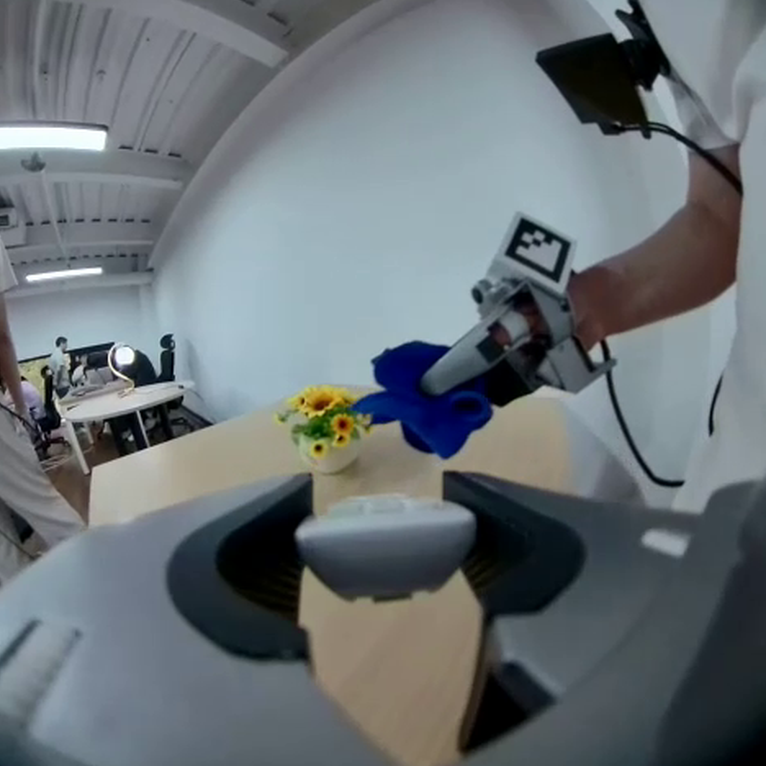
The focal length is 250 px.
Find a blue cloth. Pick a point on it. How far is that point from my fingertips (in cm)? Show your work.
Where the fingertips would meet: pixel (379, 468), depth ≈ 11.0 cm
Blue cloth: pixel (434, 424), depth ≈ 18.9 cm
Forward = object depth - fingertip depth = 18.9 - 11.0 = 7.9 cm
Right of the fingertips ≈ 5.0 cm
Down from the fingertips ≈ 0.2 cm
Straight-line distance = sqrt(forward^2 + right^2 + down^2) = sqrt(7.9^2 + 5.0^2 + 0.2^2) = 9.4 cm
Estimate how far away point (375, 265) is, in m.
0.93
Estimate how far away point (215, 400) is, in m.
2.30
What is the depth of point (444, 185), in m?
0.71
